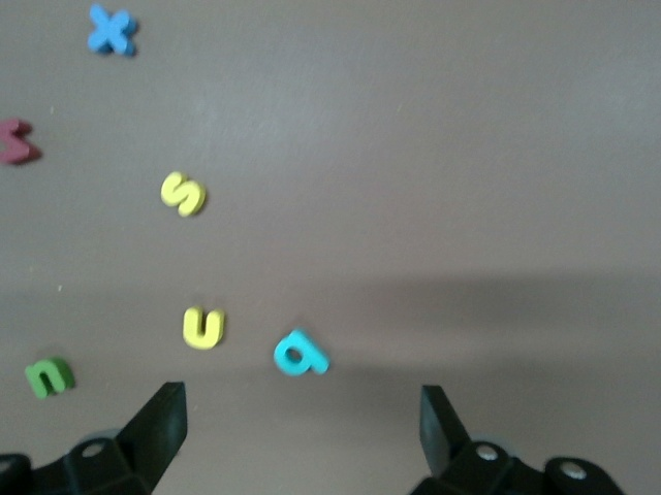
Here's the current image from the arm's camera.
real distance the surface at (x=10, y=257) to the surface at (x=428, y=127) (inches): 11.1
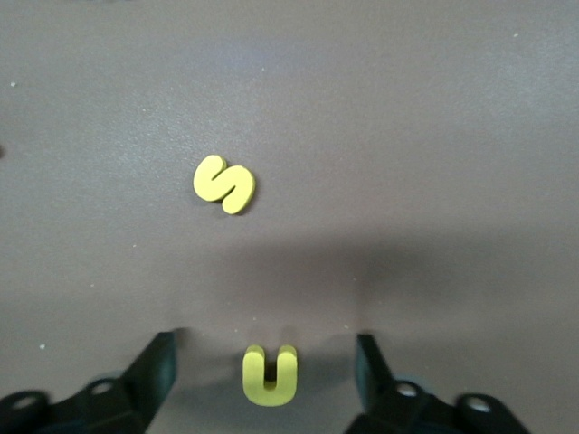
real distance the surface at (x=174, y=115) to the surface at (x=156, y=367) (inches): 4.0
